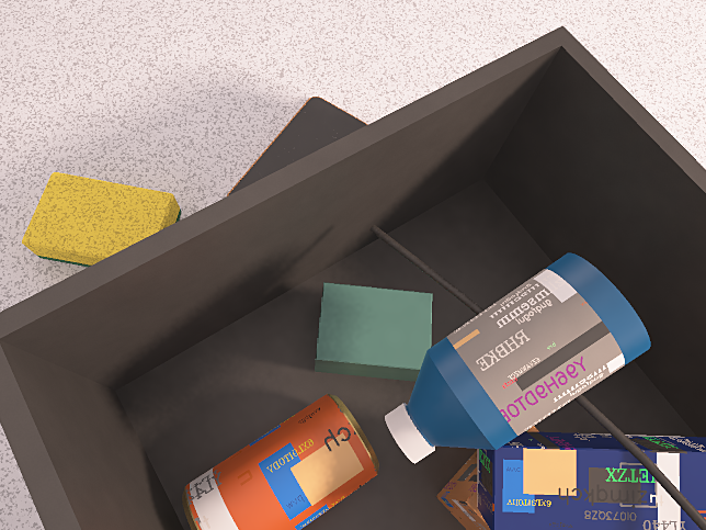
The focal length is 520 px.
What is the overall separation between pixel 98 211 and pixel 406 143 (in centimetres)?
26.5

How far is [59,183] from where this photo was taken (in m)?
0.436

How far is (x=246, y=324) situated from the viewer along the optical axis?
0.433 m

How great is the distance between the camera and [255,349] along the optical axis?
0.426m

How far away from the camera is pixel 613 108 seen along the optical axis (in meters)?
0.341

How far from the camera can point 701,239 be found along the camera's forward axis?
13.17 inches

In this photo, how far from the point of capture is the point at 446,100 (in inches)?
12.85

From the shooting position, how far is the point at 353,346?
0.383 m

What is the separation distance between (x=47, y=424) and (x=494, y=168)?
1.305ft

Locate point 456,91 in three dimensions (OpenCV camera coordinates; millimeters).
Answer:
(65, -108, 330)

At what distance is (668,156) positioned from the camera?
32.5cm

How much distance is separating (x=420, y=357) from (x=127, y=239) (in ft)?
0.827

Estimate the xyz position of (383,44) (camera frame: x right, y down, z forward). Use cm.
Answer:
(3.2, -23.6, 56.2)

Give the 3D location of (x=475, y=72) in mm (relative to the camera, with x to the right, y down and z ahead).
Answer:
(78, -122, 337)

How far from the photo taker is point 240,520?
1.050 ft

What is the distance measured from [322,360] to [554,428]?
0.199m
